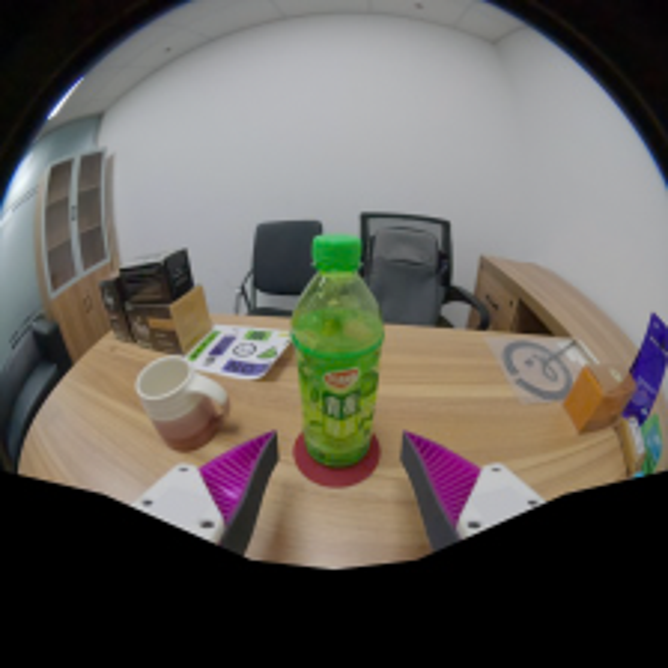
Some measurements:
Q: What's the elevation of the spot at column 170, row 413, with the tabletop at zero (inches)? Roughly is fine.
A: 2in.
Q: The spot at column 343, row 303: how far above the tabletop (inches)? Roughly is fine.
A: 7in.
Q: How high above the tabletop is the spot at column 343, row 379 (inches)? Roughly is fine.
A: 5in.
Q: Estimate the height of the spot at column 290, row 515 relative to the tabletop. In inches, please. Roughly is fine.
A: 0in.
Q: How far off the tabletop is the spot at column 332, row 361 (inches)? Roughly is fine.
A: 5in.
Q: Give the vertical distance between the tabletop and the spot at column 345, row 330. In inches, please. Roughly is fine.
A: 6in.
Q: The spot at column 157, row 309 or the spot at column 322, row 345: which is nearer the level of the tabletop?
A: The spot at column 157, row 309.
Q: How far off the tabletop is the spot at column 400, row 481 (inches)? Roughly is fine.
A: 0in.
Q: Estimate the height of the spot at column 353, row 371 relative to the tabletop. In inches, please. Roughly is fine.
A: 5in.
